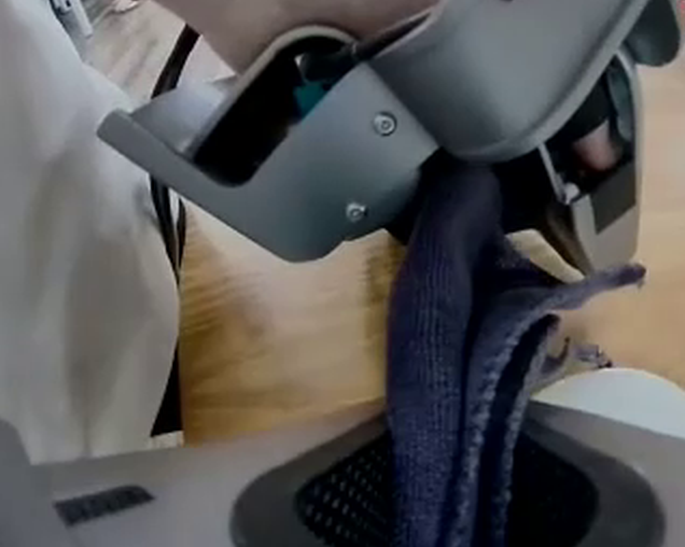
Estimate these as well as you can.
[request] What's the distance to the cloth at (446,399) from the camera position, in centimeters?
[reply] 6.2 centimeters
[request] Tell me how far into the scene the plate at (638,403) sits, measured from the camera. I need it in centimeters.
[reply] 10.4 centimeters
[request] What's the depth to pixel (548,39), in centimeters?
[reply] 4.8 centimeters
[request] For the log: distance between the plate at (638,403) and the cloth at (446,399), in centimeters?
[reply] 12.3 centimeters
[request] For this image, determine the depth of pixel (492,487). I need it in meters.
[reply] 0.059 meters
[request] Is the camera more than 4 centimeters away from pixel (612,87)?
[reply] yes
